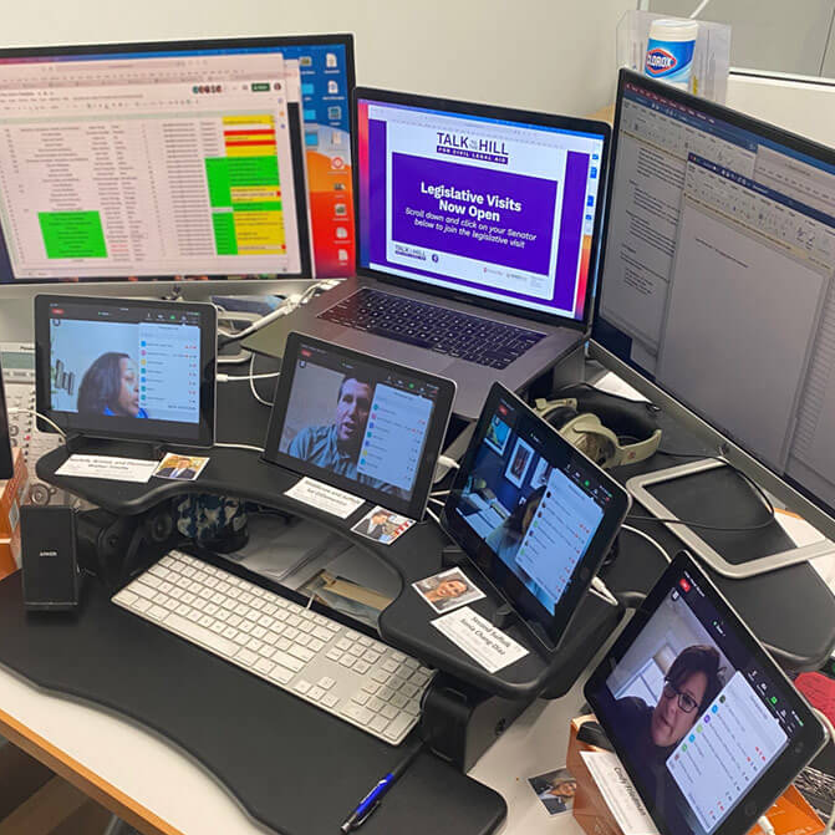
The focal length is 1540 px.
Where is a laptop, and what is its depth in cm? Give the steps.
Position in the image: (464, 242)
Endpoints: (382, 356), (554, 115)
Apparent size = √((554 - 382)² + (356 - 115)²) = 296 px
Actual size ≈ 36.5 cm
Depth = focal length · actual size / apparent size = 1540 · 36.5 / 296 = 189.9 cm
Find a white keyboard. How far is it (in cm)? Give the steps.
Position in the image: (281, 643)
Endpoints: (139, 576), (418, 708)
Apparent size = √((418 - 139)² + (708 - 576)²) = 309 px
Actual size ≈ 35.4 cm
Depth = focal length · actual size / apparent size = 1540 · 35.4 / 309 = 176.4 cm
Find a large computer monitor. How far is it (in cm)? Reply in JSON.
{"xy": [158, 162], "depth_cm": 206.7}
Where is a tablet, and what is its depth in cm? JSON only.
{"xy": [701, 717], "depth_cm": 144.6}
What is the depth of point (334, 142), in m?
2.058
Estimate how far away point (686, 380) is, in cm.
175.8
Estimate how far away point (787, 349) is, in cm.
159.4
